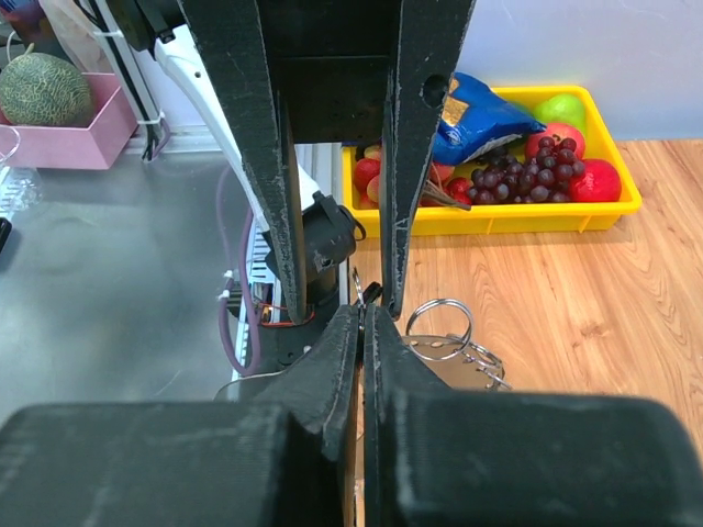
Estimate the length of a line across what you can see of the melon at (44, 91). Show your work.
Actual span: about 10.2 cm
Edges: (43, 125), (46, 53)
Apparent span = sqrt((46 - 43)^2 + (125 - 53)^2) = 72 px
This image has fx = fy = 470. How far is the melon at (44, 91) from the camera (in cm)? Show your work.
Depth = focal length * actual span / apparent span = 470 * 10.2 / 72 = 66.6 cm
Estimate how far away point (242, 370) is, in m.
0.519
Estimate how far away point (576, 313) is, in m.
0.562
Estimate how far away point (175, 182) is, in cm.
69.1
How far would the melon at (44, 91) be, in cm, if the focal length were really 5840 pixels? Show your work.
Depth = focal length * actual span / apparent span = 5840 * 10.2 / 72 = 827.3 cm
